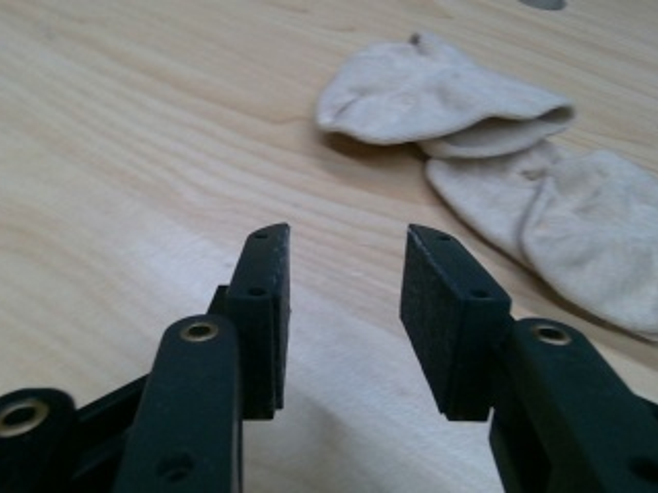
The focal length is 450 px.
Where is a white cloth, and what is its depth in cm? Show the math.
Pixel: (408, 93)
Edges: (338, 75), (566, 123)
Apparent span = √((566 - 338)² + (123 - 75)²) = 233 px
True span ≈ 10.2 cm
Distance = focal length · true span / apparent span = 450 · 10.2 / 233 = 19.7 cm
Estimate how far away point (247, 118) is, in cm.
20.7
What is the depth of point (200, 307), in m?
0.15
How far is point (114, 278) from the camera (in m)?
0.15
